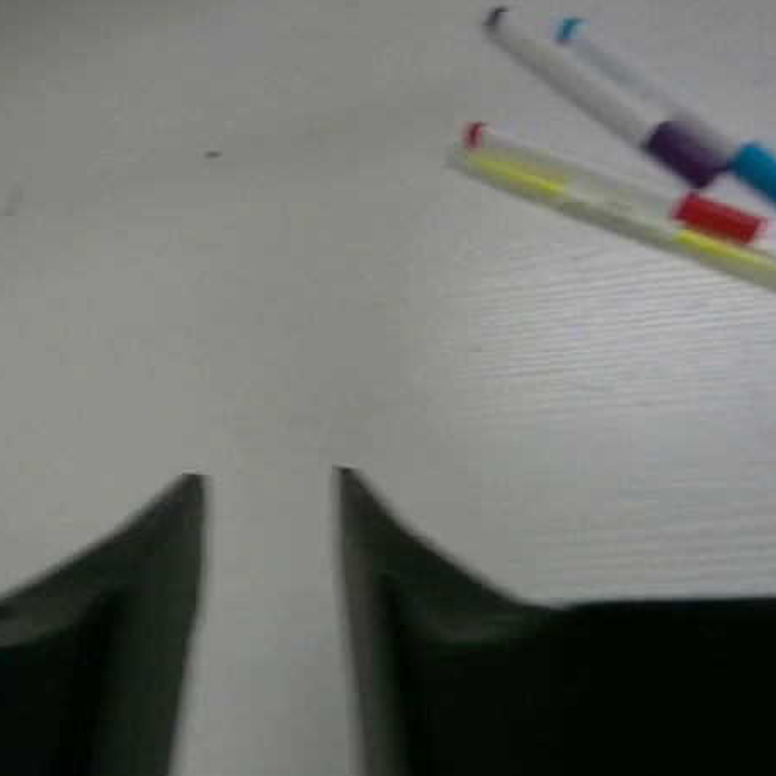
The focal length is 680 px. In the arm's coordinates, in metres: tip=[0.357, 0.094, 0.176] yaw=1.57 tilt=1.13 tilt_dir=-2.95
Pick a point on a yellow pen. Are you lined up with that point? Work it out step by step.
Yellow pen: at (618, 215)
Where the gripper would land if lowered vertically: (420, 513)
Error right in the picture: about 0.089 m
Error up in the picture: about 0.116 m
Picture right, in the arm's axes = (cos(yaw), sin(yaw)) = (cos(1.57), sin(1.57)) = (0.001, 1.000)
Picture up, in the arm's axes = (-sin(yaw), cos(yaw)) = (-1.000, 0.001)
Move = error right * picture right + error up * picture up = 0.089 * (0.001, 1.000) + 0.116 * (-1.000, 0.001) = (-0.116, 0.089) m
New position = tip + move = (0.357, 0.094) + (-0.116, 0.089) = (0.241, 0.183) m
Distance to move = sqrt((-0.116)^2 + 0.089^2) = 0.146 m
Lined up (within 0.02 m)? 0.146 >= 0.02, so no
